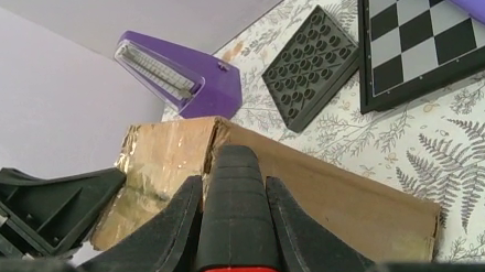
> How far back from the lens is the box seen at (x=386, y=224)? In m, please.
Roughly 0.307 m.
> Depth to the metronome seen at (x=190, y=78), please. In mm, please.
Roughly 684 mm.
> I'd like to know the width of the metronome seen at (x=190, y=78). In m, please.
Roughly 0.097 m.
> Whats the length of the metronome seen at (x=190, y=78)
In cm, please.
Roughly 20.6 cm.
